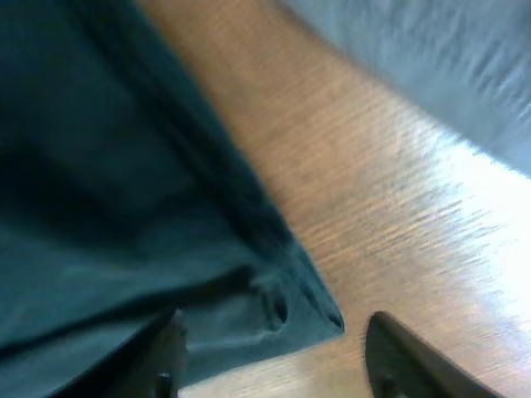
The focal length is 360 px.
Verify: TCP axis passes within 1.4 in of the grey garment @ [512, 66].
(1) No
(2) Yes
(1) No
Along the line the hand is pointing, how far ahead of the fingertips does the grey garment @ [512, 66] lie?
0.5 in
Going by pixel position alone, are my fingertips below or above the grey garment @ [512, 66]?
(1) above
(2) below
(2) below
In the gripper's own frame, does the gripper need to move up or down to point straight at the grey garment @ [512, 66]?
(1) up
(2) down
(1) up
